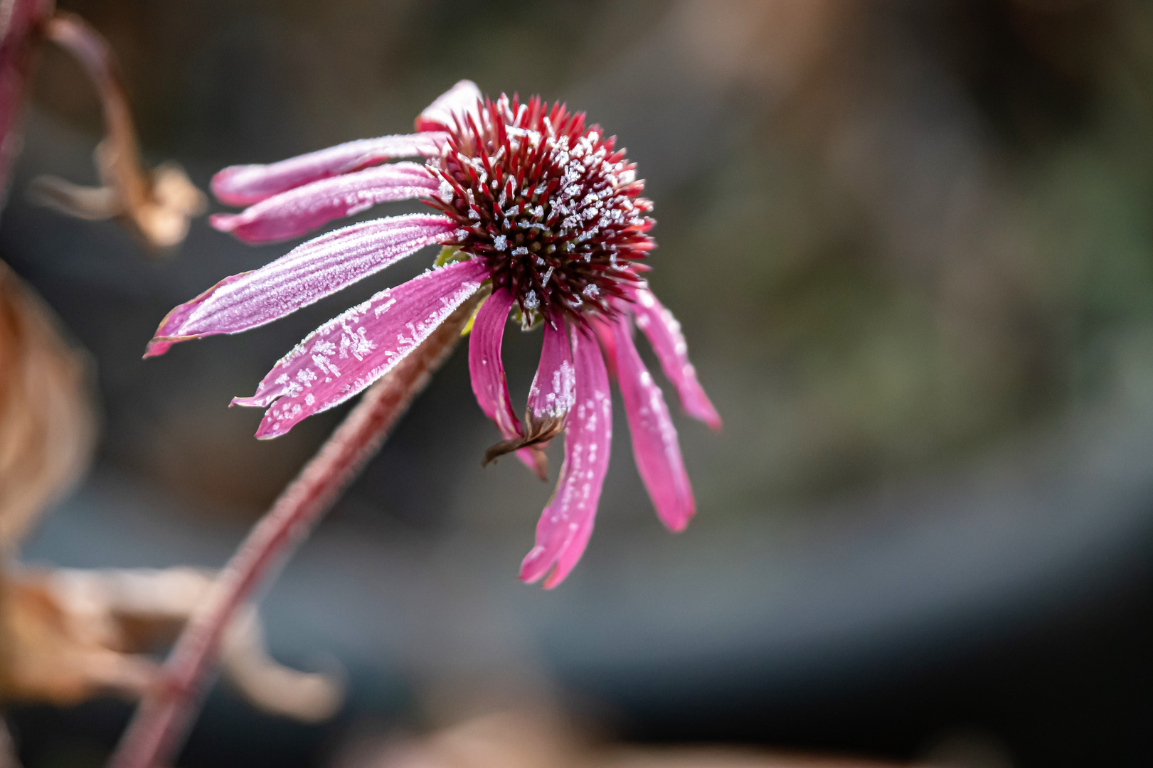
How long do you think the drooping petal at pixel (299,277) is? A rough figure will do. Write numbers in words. Four centimetres.
